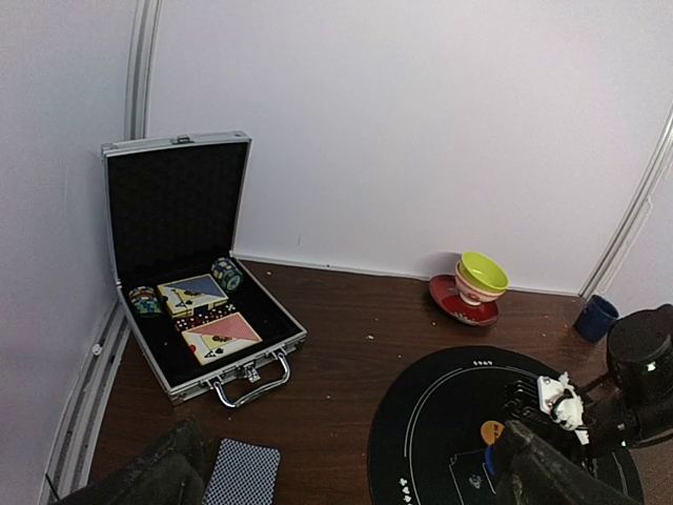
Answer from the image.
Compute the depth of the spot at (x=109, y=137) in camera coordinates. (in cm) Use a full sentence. Measured from the camera, the spot at (x=109, y=137) is 41 centimeters away.
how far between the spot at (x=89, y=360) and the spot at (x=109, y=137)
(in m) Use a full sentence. The segment joining the spot at (x=89, y=360) and the spot at (x=109, y=137) has a length of 0.32 meters.
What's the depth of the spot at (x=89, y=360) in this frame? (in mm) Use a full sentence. The estimated depth of the spot at (x=89, y=360) from the camera is 410 millimeters.
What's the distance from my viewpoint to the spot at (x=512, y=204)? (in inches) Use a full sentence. In this image, the depth of the spot at (x=512, y=204) is roughly 28 inches.
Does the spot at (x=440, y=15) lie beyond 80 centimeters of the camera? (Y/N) N
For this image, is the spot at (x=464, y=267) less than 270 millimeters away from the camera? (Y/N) N
